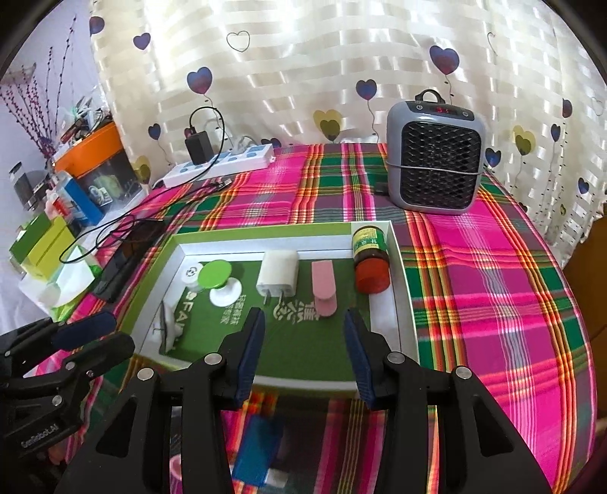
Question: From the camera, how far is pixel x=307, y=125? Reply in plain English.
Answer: I'd estimate 44.1 centimeters.

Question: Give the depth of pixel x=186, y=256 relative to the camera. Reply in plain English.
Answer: Approximately 26.4 centimeters.

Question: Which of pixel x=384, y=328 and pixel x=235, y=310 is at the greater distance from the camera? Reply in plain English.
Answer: That would be pixel x=235, y=310.

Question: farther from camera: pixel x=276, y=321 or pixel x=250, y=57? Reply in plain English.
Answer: Pixel x=250, y=57 is further.

